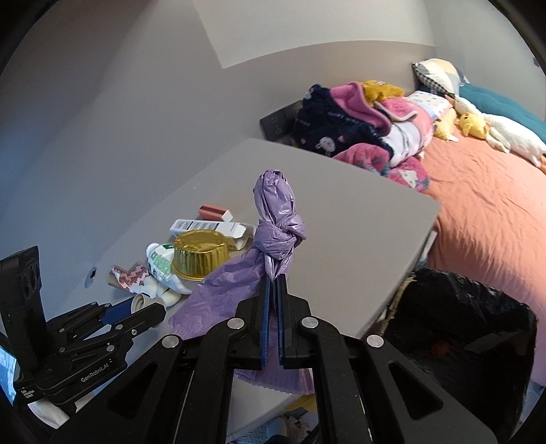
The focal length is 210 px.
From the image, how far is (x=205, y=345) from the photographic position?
0.064 m

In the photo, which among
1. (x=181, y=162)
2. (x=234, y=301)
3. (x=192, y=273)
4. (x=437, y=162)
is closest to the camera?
(x=234, y=301)

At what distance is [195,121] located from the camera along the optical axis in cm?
42.7

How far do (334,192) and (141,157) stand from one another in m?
0.416

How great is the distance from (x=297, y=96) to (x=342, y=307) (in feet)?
2.014

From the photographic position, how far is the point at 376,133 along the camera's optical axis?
0.408 metres

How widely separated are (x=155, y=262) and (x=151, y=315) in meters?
0.135

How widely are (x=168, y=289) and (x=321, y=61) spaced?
0.776 metres

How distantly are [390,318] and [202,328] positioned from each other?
261mm

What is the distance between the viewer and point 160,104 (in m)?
0.354

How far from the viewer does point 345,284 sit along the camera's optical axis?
208 mm

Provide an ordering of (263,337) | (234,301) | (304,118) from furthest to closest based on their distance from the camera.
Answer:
1. (304,118)
2. (234,301)
3. (263,337)

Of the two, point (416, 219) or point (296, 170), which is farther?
point (296, 170)

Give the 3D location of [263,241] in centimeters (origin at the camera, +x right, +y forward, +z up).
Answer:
(-0.6, 12.5, -0.7)

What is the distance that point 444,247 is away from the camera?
20.18 inches

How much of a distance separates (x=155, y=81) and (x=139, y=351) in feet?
1.679

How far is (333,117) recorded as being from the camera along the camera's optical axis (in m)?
0.452

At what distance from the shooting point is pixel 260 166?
1.370 ft

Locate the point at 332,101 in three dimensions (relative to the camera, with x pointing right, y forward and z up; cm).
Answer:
(14.8, 44.5, 32.4)

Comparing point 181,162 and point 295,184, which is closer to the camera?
point 295,184

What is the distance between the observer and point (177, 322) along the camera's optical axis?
0.428ft

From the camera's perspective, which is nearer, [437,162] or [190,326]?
[190,326]

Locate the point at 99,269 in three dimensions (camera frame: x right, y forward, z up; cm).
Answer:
(-43.1, 37.8, -9.9)
